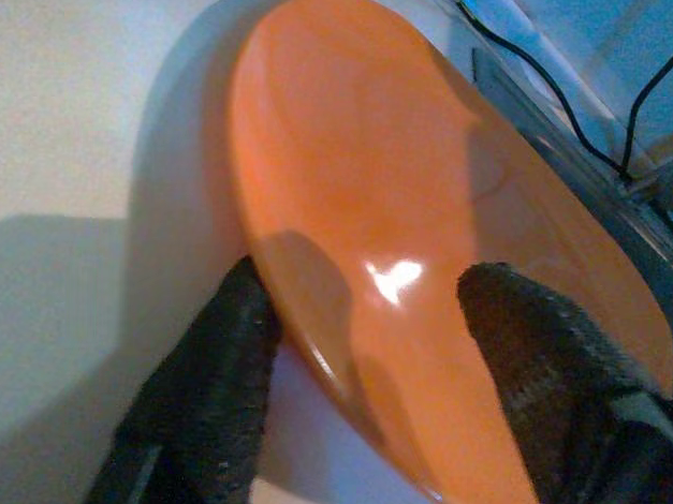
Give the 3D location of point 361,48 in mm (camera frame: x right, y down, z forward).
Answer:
(11, -88, 187)

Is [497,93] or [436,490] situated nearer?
[436,490]

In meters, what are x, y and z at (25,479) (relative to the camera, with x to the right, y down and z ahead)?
(-0.048, 0.035, 0.068)

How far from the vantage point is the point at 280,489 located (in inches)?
3.44

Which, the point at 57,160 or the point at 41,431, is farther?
the point at 57,160

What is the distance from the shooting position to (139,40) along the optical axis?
12.5cm

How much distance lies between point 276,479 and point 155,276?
5.0 centimetres

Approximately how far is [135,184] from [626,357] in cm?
10.4

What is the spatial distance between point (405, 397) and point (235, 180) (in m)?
0.066

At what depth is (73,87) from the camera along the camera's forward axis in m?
0.105

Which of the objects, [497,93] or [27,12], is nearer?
[27,12]

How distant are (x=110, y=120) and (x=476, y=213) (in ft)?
0.509

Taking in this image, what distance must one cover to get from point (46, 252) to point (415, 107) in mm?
169

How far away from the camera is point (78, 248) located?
0.088 meters

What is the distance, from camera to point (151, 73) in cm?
12.1

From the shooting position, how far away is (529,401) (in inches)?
2.94

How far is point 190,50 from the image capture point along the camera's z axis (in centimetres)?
13.3

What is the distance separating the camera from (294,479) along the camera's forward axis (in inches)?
3.54

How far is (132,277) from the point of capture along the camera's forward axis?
0.299 feet

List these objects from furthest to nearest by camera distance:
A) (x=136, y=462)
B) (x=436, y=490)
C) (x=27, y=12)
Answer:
(x=27, y=12) → (x=436, y=490) → (x=136, y=462)

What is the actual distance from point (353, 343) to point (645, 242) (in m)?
0.479

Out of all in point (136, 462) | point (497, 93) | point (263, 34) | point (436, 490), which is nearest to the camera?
point (136, 462)

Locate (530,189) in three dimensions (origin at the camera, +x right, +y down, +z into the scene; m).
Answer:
(0.107, -0.034, 0.237)
